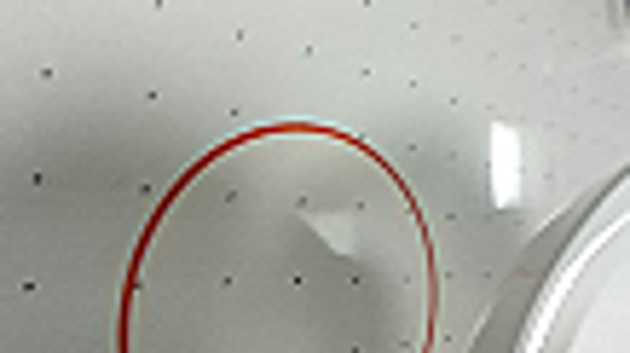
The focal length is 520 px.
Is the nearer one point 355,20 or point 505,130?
point 355,20

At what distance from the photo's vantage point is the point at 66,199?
0.14m

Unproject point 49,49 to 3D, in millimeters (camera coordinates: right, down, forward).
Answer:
(-65, -31, 137)

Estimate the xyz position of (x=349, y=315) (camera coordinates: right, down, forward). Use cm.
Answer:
(1.3, 5.0, 18.8)

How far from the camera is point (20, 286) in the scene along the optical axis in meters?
0.13

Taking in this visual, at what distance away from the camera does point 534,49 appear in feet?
0.89

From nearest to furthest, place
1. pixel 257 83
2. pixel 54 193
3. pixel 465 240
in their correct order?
pixel 54 193 < pixel 257 83 < pixel 465 240

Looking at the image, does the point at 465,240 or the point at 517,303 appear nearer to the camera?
the point at 517,303

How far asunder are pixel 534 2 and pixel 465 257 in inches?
5.62

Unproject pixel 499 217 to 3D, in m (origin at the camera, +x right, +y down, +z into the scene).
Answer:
(0.090, 0.020, 0.248)

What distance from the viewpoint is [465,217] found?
0.23 m

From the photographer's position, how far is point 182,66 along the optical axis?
0.16m

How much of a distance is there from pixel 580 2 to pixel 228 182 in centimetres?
25.3

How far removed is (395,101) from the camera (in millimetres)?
207

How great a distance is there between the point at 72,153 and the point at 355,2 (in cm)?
11.3

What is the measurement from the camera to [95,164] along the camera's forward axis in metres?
0.14

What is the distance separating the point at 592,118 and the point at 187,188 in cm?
25.8

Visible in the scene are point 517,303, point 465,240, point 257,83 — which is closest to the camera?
point 517,303

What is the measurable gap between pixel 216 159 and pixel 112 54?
39 mm

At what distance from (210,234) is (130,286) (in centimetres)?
2.7

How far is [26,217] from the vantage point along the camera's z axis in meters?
0.13

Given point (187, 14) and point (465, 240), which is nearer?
point (187, 14)

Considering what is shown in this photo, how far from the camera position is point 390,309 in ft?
0.66
